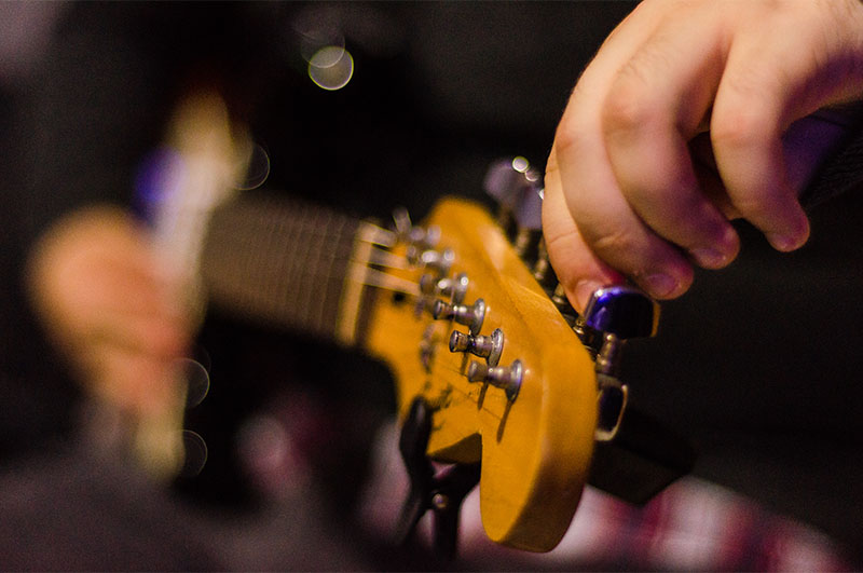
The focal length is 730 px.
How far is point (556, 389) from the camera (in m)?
0.233
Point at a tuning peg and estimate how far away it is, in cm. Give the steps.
Position in the image: (616, 323)
Endpoints: (597, 371), (640, 290)
Apparent size = sqrt((640 - 597)**2 + (371 - 290)**2) = 92 px
True size ~ 3.0 cm
Depth = focal length * true size / apparent size = 730 * 3.0 / 92 = 23.8 cm
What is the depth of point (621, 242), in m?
0.238
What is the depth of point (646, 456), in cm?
27.6
